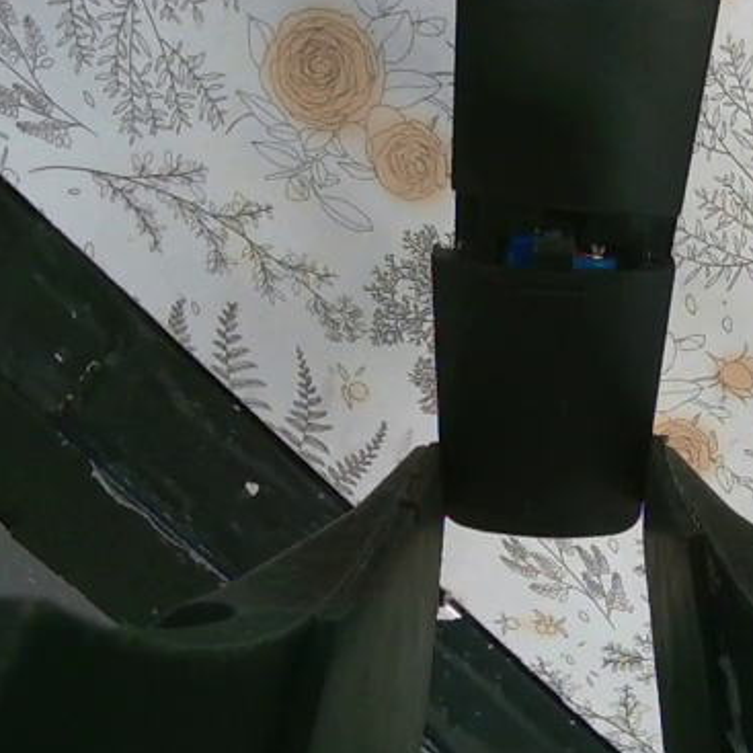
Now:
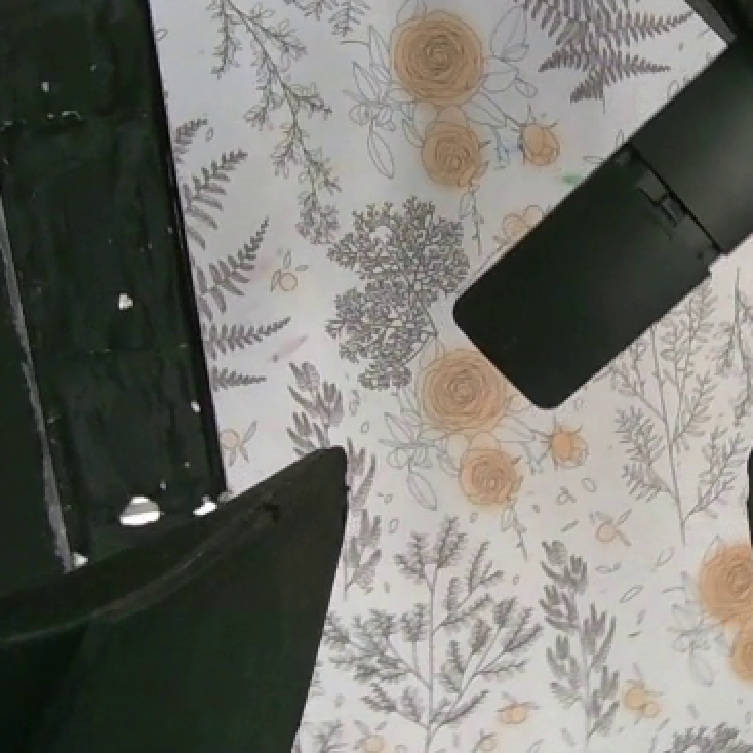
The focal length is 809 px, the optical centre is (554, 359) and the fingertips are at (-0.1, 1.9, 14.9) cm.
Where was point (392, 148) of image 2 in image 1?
[351, 199]
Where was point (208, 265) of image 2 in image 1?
[285, 421]
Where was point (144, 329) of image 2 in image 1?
[284, 500]
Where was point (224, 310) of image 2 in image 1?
[328, 450]
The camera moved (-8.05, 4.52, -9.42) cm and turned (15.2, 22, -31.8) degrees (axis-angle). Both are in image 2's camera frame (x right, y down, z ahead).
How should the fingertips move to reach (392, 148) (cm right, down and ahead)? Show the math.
In image 1: (351, 199)
Lens distortion: small
Corrected for the turn = (351, 199) rotated by (-15.2, -22, 31.8) degrees = (77, 213)
Parallax in x = 77 − 392 = -315 px
Pixels from centre = 77 − 554 = -477 px
Depth = (focal length × move right − pixels from centre × move ahead) / parallax = (809 × (-8.05) − (-477) × (-9.42)) / (-315) = (-6512.45 − 4493.34) / (-315) = -11005.79 / (-315) = 34.9 cm
Right of the camera = (x − centre x) × depth / focal length = (392 − 554) × 34.9 / 809 = -7.0 cm
Down from the camera = (y − centre y) × depth / focal length = (148 − 359) × 34.9 / 809 = -9.1 cm
Offset = (right, down, depth) − fingertips = (-7.0, -9.1, 34.9) − (-0.1, 1.9, 14.9) = (-6.9, -11.0, 20.0) cm
Would closing now pinch that exact spot? no
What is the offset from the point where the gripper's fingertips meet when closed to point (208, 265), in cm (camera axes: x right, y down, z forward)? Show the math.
In image 1: (285, 421)
Lens distortion: small
Corrected for the turn = (285, 421) rotated by (-15.2, -22, 31.8) degrees = (-193, 378)
Parallax in x = -193 − 208 = -401 px
Pixels from centre = -193 − 554 = -747 px
Depth = (focal length × move right − pixels from centre × move ahead) / parallax = (809 × (-8.05) − (-747) × (-9.42)) / (-401) = (-6512.45 − 7036.74) / (-401) = -13549.19 / (-401) = 33.8 cm
Right of the camera = (x − centre x) × depth / focal length = (208 − 554) × 33.8 / 809 = -14.5 cm
Down from the camera = (y − centre y) × depth / focal length = (265 − 359) × 33.8 / 809 = -3.9 cm
Offset = (right, down, depth) − fingertips = (-14.5, -3.9, 33.8) − (-0.1, 1.9, 14.9) = (-14.4, -5.8, 18.9) cm
Would closing now pinch that exact spot? no
